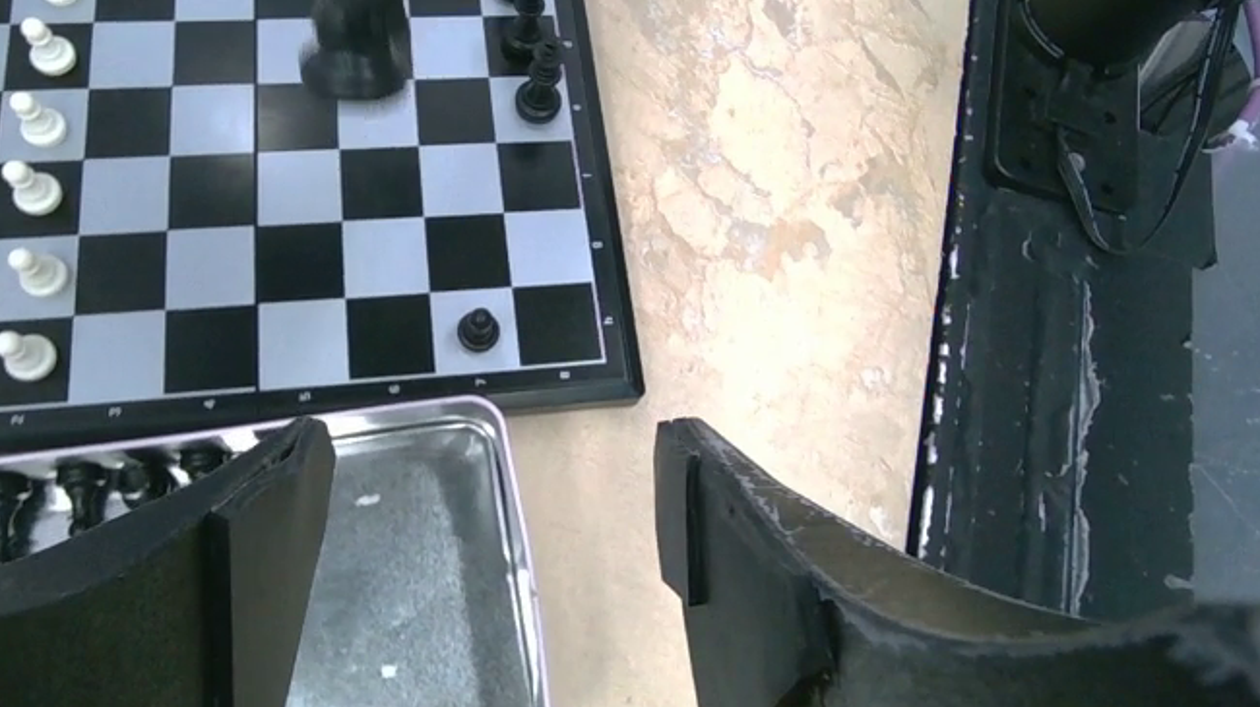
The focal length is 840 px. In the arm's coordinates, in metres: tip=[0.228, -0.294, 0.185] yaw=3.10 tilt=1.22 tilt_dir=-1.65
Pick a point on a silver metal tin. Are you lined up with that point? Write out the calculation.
Silver metal tin: at (423, 653)
Going straight down, the gripper lands at: (481, 539)
Gap right in the image ~ -0.018 m
Gap up in the image ~ -0.039 m
Image right, in the arm's axes = (cos(yaw), sin(yaw)) = (cos(3.10), sin(3.10)) = (-0.999, 0.042)
Image up, in the arm's axes = (-sin(yaw), cos(yaw)) = (-0.042, -0.999)
Move = gap right * image right + gap up * image up = -0.018 * (-0.999, 0.042) + (-0.039) * (-0.042, -0.999) = (0.020, 0.038) m
New position = tip + move = (0.228, -0.294) + (0.020, 0.038) = (0.248, -0.256) m
Length of the move = sqrt(0.020**2 + 0.038**2) = 0.043 m
Lined up (within 0.02 m)? 0.043 >= 0.02, so no
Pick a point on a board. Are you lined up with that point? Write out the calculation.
Board: at (285, 227)
Going straight down, the gripper lands at: (481, 539)
Gap right in the image ~ -0.079 m
Gap up in the image ~ 0.112 m
Image right, in the arm's axes = (cos(yaw), sin(yaw)) = (cos(3.10), sin(3.10)) = (-0.999, 0.042)
Image up, in the arm's axes = (-sin(yaw), cos(yaw)) = (-0.042, -0.999)
Move = gap right * image right + gap up * image up = -0.079 * (-0.999, 0.042) + 0.112 * (-0.042, -0.999) = (0.074, -0.115) m
New position = tip + move = (0.228, -0.294) + (0.074, -0.115) = (0.302, -0.409) m
Length of the move = sqrt(0.074**2 + (-0.115)**2) = 0.137 m
Lined up (within 0.02 m)? 0.137 >= 0.02, so no
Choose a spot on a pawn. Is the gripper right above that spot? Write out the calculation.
Pawn: at (53, 57)
Going straight down, the gripper lands at: (481, 539)
Gap right in the image ~ -0.172 m
Gap up in the image ~ 0.175 m
Image right, in the arm's axes = (cos(yaw), sin(yaw)) = (cos(3.10), sin(3.10)) = (-0.999, 0.042)
Image up, in the arm's axes = (-sin(yaw), cos(yaw)) = (-0.042, -0.999)
Move = gap right * image right + gap up * image up = -0.172 * (-0.999, 0.042) + 0.175 * (-0.042, -0.999) = (0.164, -0.182) m
New position = tip + move = (0.228, -0.294) + (0.164, -0.182) = (0.392, -0.476) m
Length of the move = sqrt(0.164**2 + (-0.182)**2) = 0.245 m
Lined up (within 0.02 m)? 0.245 >= 0.02, so no
